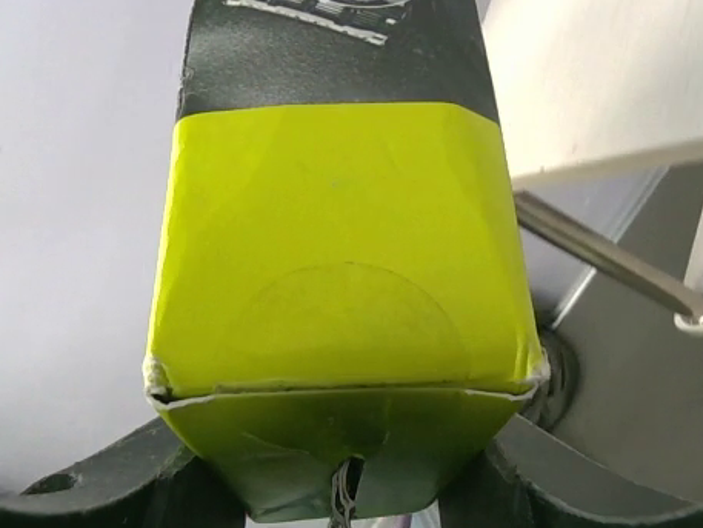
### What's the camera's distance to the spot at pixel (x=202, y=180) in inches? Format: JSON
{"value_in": 3.2}

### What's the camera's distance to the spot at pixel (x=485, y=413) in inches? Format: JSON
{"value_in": 3.1}

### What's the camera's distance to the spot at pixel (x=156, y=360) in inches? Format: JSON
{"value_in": 2.8}

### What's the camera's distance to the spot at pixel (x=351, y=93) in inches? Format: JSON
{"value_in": 3.5}

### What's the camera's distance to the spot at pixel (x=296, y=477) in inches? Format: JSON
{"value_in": 4.0}

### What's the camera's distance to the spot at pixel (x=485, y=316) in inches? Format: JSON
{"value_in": 2.9}

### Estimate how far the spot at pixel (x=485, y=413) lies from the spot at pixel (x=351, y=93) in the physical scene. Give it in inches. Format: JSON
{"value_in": 1.9}

